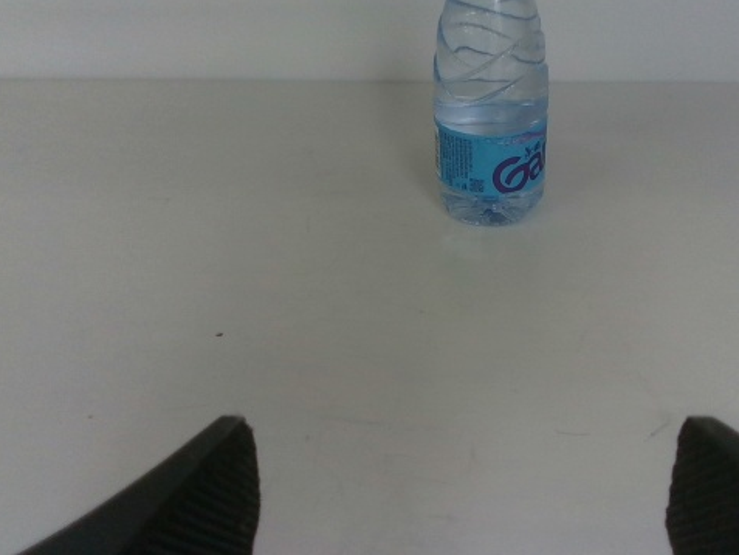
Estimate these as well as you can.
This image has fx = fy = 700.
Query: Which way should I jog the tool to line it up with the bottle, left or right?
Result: Right.
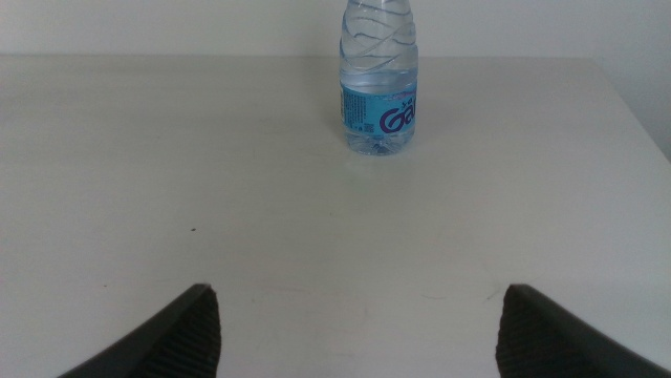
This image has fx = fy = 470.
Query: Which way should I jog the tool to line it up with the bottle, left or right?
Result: Right.
